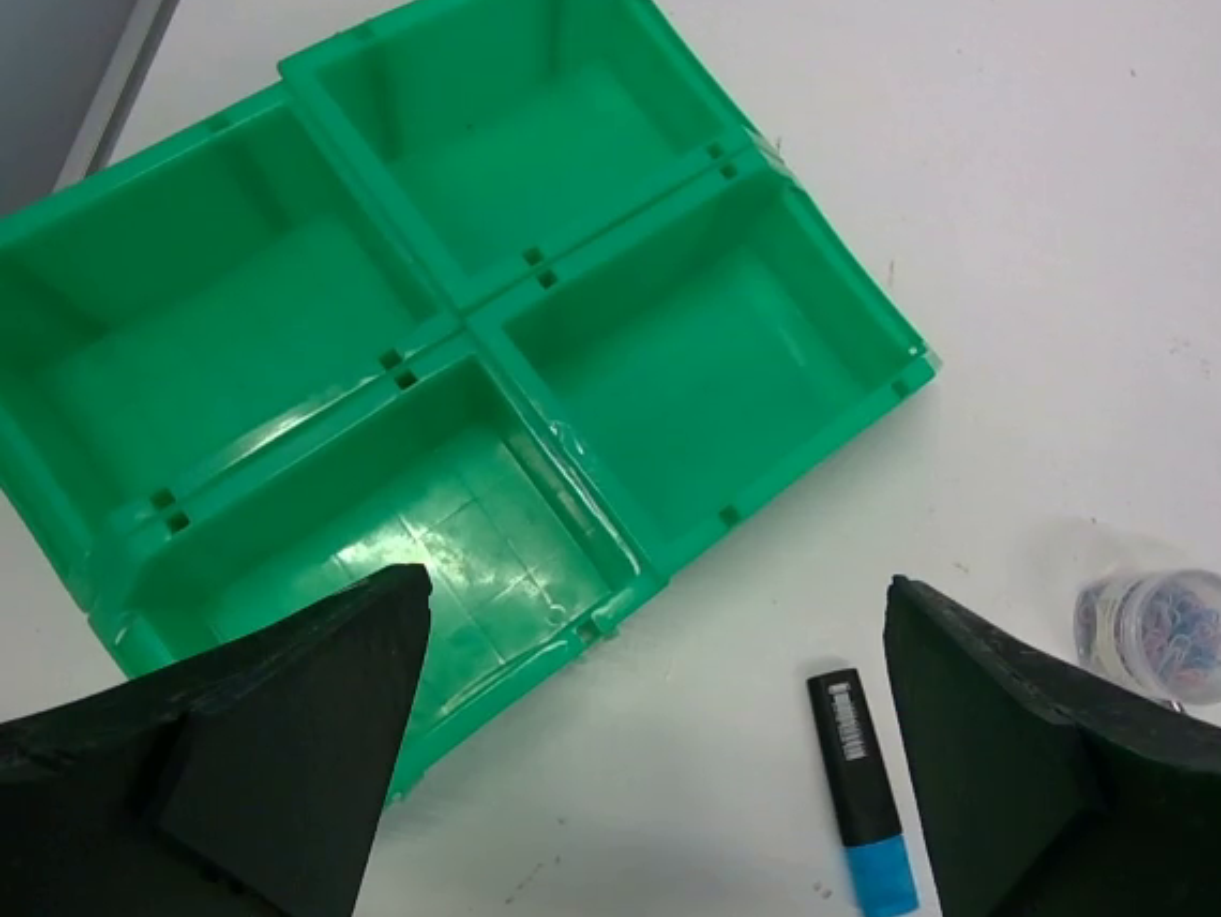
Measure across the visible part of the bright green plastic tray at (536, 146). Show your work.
Real size ≈ 33.5 cm
Edges: (79, 605), (725, 95)
Size in the image = √((725 − 79)² + (605 − 95)²) = 823 px
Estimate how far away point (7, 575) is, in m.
0.340
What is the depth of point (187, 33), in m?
0.398
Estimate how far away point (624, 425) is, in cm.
38.6
